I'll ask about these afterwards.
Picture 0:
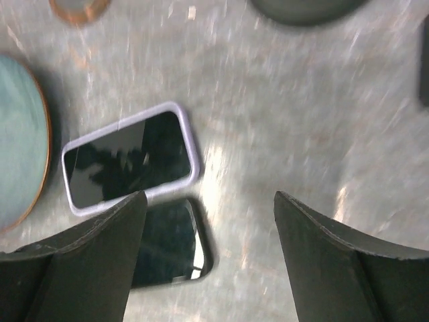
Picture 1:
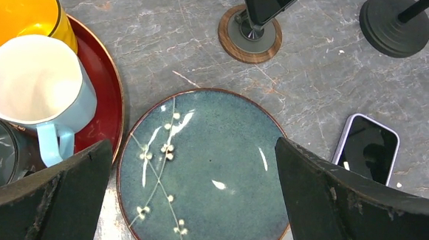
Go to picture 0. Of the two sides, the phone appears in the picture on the left.
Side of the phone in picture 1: right.
